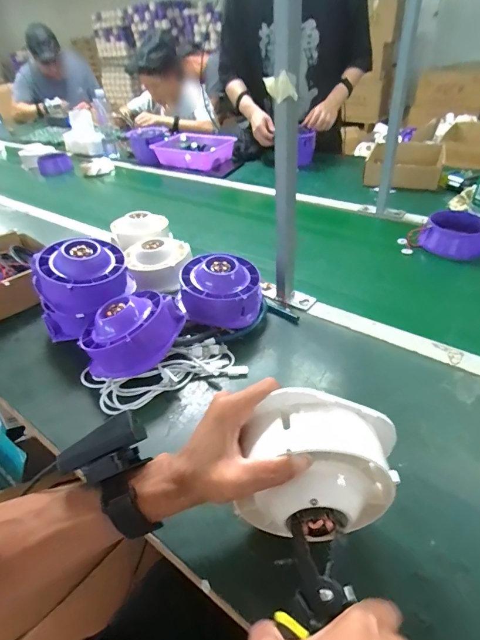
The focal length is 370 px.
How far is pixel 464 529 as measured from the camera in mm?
344

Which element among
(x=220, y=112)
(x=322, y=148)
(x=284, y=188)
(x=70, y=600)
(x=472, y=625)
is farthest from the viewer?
(x=220, y=112)

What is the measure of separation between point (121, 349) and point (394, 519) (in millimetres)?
402

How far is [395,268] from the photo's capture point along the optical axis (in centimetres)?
74.3

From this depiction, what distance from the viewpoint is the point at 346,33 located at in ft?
4.06

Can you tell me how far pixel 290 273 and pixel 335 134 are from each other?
822 millimetres

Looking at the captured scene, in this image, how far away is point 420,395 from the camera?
47.4 centimetres

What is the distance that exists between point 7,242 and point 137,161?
32.60 inches

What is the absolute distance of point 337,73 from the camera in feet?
4.37

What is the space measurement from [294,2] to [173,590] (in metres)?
0.75

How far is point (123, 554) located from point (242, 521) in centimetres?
54.8

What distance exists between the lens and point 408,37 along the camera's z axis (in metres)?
0.69

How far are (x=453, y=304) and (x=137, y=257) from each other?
2.004ft

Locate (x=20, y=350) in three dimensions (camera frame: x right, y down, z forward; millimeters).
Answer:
(-360, 51, 600)

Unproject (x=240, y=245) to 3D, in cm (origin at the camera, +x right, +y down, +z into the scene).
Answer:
(0.1, -18.1, 88.3)

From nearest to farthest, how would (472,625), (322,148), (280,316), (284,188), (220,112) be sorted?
(472,625), (284,188), (280,316), (322,148), (220,112)

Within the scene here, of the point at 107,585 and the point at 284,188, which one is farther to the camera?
the point at 107,585

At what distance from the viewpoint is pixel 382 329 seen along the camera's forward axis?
580 mm

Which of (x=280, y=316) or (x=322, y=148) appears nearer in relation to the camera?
(x=280, y=316)

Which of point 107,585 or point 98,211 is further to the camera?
point 98,211

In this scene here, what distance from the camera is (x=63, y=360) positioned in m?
0.57

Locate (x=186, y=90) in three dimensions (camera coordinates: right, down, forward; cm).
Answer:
(-29.4, -126.0, 200.2)

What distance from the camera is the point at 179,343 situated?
0.55m
